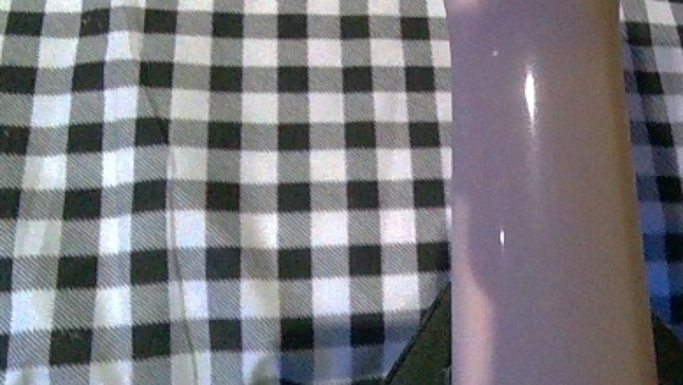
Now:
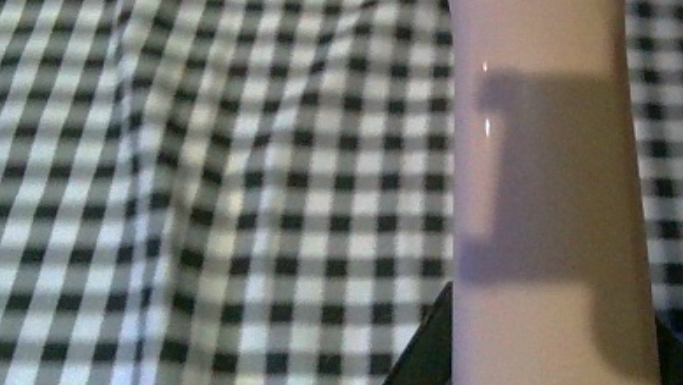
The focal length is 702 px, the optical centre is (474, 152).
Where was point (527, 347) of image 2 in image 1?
moved
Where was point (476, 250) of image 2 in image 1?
moved
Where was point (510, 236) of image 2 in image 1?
moved
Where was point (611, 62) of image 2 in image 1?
moved
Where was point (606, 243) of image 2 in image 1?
moved
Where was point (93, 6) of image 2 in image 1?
out of view
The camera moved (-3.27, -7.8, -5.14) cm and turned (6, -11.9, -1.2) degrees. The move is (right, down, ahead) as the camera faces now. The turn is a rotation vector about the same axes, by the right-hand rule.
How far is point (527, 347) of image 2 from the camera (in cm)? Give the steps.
Match in image 1: it moved, so can't triangulate
Depth by eye ~ 7.5 cm
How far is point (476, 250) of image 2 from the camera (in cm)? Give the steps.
Match in image 1: it moved, so can't triangulate
Depth by eye ~ 8.2 cm
